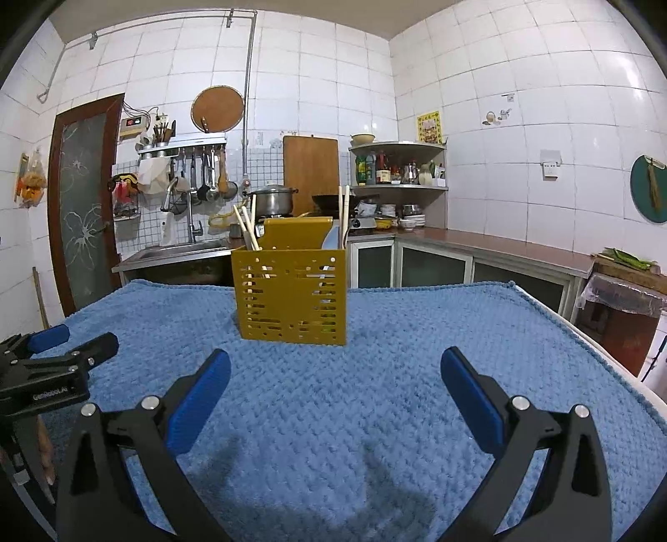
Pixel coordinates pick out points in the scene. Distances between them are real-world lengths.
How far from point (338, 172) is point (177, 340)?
5.775ft

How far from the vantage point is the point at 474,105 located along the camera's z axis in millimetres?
1303

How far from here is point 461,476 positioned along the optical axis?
131 millimetres

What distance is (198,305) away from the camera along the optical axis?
464 mm

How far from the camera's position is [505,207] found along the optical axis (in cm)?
132.6

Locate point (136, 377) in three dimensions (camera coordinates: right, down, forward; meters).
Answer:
(-0.246, 0.130, 0.231)

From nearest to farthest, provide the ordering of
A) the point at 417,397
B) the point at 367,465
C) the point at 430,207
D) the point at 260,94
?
the point at 367,465 → the point at 417,397 → the point at 260,94 → the point at 430,207

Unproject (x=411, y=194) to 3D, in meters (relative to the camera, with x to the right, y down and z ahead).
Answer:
(0.640, -0.659, 1.989)

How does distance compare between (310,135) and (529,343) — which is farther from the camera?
(310,135)

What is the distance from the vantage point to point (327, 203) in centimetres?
150.2

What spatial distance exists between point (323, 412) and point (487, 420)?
0.187m

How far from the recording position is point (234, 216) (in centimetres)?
155.1

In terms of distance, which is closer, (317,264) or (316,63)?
(317,264)

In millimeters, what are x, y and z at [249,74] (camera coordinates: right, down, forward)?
(-599, -1421, 1340)

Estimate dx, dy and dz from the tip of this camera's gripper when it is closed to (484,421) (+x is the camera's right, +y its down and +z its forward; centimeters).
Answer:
(4.8, 1.1, -6.7)

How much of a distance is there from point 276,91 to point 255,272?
178.9 cm

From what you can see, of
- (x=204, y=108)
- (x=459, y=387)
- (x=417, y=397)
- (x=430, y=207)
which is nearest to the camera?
(x=459, y=387)

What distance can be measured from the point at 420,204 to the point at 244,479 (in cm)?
211.9

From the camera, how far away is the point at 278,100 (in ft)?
4.965

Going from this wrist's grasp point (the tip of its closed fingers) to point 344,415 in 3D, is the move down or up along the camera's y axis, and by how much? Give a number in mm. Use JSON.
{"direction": "down", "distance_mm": 94}

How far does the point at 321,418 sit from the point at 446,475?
12.3 cm

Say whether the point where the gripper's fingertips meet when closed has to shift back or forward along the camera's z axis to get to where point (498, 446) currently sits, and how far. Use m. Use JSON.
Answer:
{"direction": "back", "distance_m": 0.079}

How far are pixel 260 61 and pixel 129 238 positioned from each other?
1.552 metres

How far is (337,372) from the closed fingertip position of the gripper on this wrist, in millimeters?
166

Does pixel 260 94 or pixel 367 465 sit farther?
pixel 260 94

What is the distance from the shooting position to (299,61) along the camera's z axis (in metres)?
1.489

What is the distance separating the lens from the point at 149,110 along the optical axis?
42.88 inches
